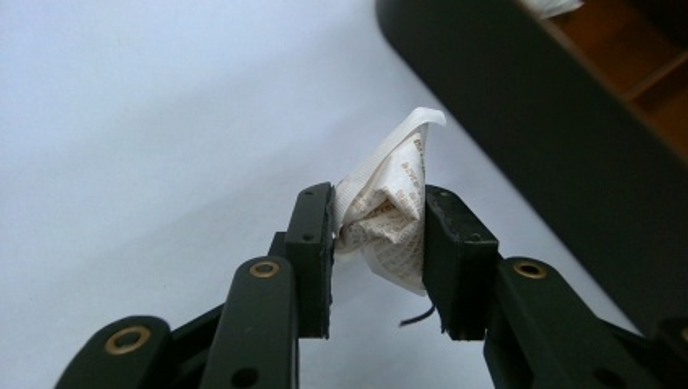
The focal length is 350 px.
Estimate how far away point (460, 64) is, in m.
0.138
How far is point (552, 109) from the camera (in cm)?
11.4
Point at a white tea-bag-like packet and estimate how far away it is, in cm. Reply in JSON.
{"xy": [380, 190], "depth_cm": 8.8}
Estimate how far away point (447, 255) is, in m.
0.078
